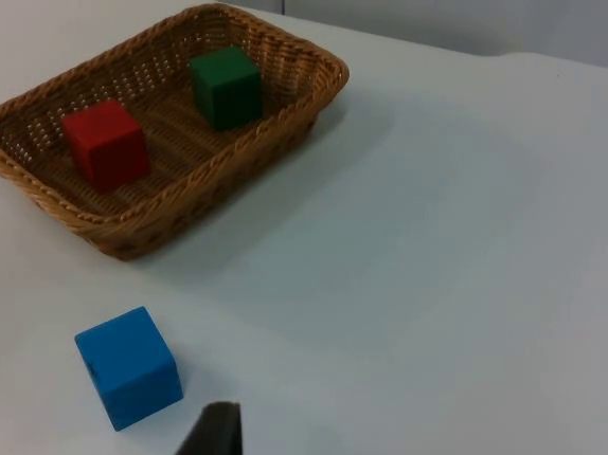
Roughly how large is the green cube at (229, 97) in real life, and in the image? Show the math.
True size ≈ 6.9 cm
Edges: (218, 51), (237, 126)
Apparent size = √((237 - 218)² + (126 - 51)²) = 77 px
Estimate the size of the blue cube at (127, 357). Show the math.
True size ≈ 6.6 cm
Edges: (110, 320), (152, 412)
Apparent size = √((152 - 110)² + (412 - 320)²) = 101 px
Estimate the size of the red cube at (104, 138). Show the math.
True size ≈ 6.8 cm
Edges: (93, 106), (122, 185)
Apparent size = √((122 - 93)² + (185 - 106)²) = 84 px
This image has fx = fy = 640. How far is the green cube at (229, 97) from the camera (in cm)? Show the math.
Distance from the camera = focal length · true size / apparent size = 640 · 6.9 / 77 = 57.4 cm
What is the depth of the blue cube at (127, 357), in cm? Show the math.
Distance from the camera = focal length · true size / apparent size = 640 · 6.6 / 101 = 41.8 cm
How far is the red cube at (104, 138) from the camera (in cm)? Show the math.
Distance from the camera = focal length · true size / apparent size = 640 · 6.8 / 84 = 51.8 cm
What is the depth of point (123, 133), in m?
0.522
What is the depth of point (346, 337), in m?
0.465
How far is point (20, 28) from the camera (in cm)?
74.9
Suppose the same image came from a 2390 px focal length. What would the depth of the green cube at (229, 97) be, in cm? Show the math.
Distance from the camera = focal length · true size / apparent size = 2390 · 6.9 / 77 = 214.2 cm
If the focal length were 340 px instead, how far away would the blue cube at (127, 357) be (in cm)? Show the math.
Distance from the camera = focal length · true size / apparent size = 340 · 6.6 / 101 = 22.2 cm
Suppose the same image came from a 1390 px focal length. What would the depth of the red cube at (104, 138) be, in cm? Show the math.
Distance from the camera = focal length · true size / apparent size = 1390 · 6.8 / 84 = 112.5 cm
